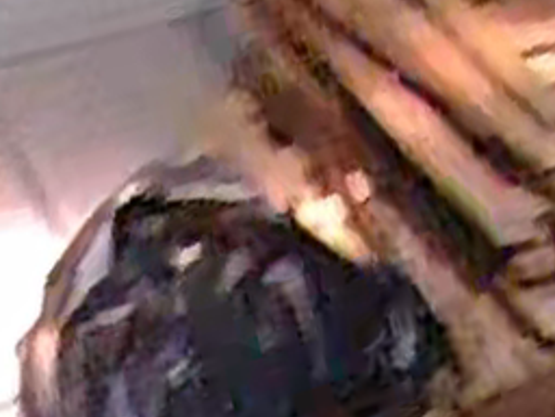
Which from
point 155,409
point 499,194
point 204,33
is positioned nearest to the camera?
point 499,194

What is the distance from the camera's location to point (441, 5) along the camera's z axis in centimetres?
75.1

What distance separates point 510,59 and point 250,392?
190 millimetres

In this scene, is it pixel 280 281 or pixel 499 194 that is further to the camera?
pixel 280 281

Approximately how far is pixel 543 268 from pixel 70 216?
46.6 cm

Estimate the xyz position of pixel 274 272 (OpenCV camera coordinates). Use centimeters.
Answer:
(-0.2, 3.0, 78.1)

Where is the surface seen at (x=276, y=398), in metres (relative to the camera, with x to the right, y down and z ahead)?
(-0.001, 0.087, 0.762)

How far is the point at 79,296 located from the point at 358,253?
0.456 ft

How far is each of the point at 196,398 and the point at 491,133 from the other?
7.18 inches

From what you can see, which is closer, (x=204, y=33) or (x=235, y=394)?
(x=235, y=394)

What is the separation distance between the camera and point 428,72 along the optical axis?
2.352 feet

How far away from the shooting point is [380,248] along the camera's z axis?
801mm

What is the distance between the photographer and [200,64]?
1.08 m

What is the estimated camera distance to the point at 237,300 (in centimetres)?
77.3

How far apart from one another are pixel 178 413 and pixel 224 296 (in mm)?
60

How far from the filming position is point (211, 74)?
1.08m

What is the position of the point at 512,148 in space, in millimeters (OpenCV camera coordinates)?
(96, -24, 681)

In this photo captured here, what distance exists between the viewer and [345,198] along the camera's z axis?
84.6cm

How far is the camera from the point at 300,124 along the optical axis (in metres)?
0.89

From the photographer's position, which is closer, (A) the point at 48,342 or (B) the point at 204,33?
(A) the point at 48,342

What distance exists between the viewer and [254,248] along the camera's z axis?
780mm

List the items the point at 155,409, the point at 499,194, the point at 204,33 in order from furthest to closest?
the point at 204,33, the point at 155,409, the point at 499,194
